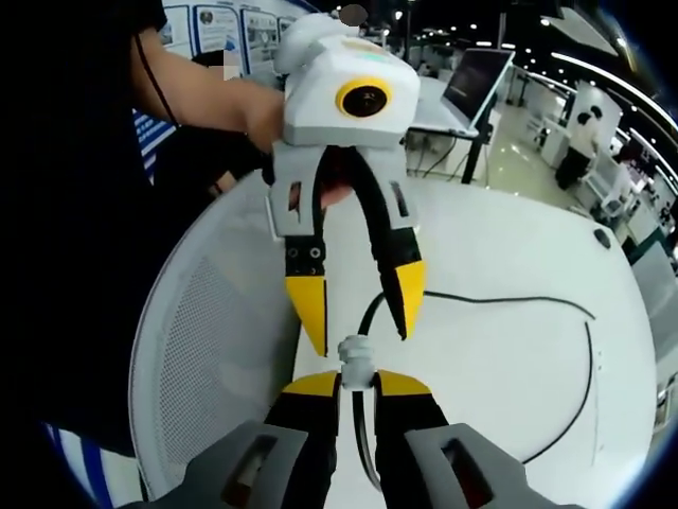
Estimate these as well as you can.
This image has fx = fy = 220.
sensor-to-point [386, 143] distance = 5.1 inches
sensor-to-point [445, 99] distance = 20.8 inches
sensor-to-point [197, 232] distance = 8.6 inches
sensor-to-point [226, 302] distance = 9.6 inches
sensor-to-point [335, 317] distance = 12.3 inches
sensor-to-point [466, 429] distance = 1.9 inches
